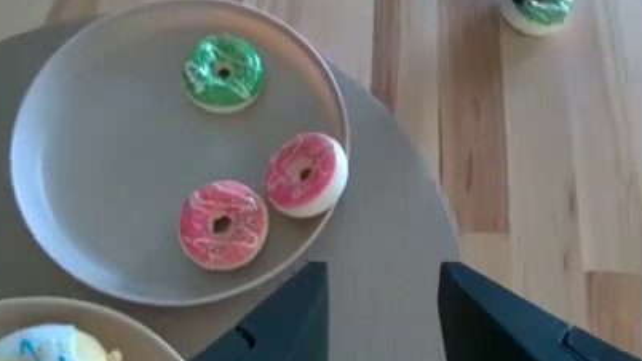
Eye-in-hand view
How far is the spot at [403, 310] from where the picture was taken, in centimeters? 28.3cm
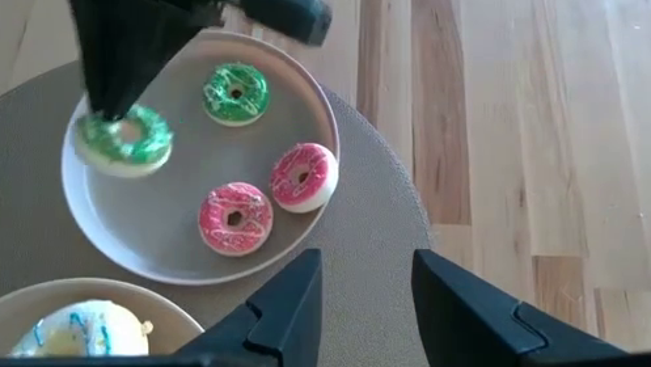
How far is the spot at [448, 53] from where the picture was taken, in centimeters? 35.3cm
